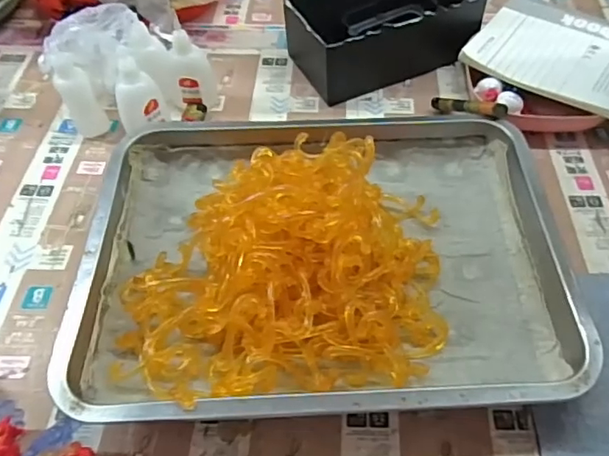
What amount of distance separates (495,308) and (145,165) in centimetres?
31.0

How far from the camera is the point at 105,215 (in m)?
0.408

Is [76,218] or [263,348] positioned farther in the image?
[76,218]

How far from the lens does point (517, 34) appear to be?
521mm

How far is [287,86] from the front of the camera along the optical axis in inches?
21.72

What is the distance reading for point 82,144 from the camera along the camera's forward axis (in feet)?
1.673

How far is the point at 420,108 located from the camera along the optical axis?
523mm

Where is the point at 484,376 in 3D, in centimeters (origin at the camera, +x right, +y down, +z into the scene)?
(12.2, 10.0, 35.4)

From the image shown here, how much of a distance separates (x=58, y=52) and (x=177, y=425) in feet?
1.063

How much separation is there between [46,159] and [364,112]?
0.972 ft

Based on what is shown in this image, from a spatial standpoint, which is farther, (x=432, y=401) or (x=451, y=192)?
(x=451, y=192)

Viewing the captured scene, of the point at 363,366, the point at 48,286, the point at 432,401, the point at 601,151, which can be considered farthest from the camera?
the point at 601,151

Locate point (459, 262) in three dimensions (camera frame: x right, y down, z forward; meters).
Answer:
(0.122, 0.027, 0.414)

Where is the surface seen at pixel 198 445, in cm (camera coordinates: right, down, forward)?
(-6.6, 13.7, 34.0)

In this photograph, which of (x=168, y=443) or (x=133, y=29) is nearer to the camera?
(x=168, y=443)

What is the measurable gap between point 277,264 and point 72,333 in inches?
5.41

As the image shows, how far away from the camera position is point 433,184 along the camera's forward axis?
459 millimetres

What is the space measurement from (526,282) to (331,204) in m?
0.171

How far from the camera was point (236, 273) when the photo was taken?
1.154 feet

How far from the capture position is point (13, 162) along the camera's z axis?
499 mm

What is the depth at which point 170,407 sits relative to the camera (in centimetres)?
31.8

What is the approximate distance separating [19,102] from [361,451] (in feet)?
1.545

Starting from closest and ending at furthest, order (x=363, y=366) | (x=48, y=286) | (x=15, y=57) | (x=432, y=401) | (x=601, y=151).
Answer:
1. (x=432, y=401)
2. (x=363, y=366)
3. (x=48, y=286)
4. (x=601, y=151)
5. (x=15, y=57)
